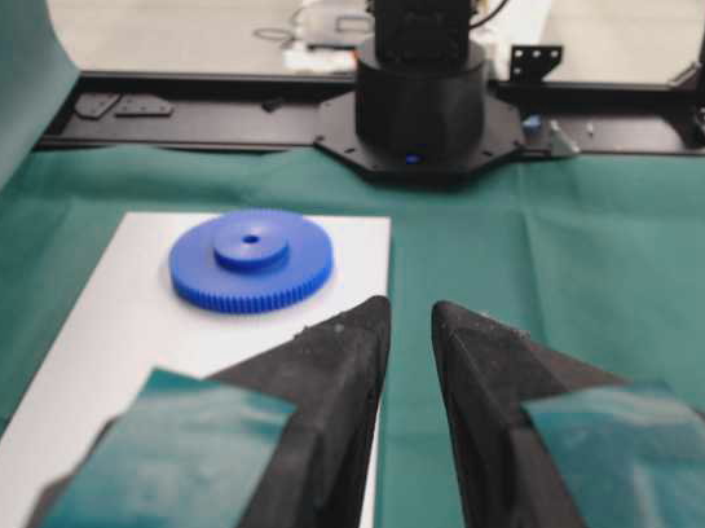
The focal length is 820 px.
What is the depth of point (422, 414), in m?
0.471
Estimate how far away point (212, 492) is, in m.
0.071
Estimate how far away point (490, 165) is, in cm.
71.2
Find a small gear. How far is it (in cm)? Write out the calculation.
Position in the image: (252, 262)
Edges: (171, 269), (332, 253)
Span in pixels = √((332 − 171)² + (269 − 253)²) = 162 px
Real span ≈ 11.0 cm
Distance from the camera = focal length × real span ÷ span in pixels = 820 × 11.0 ÷ 162 = 55.7 cm
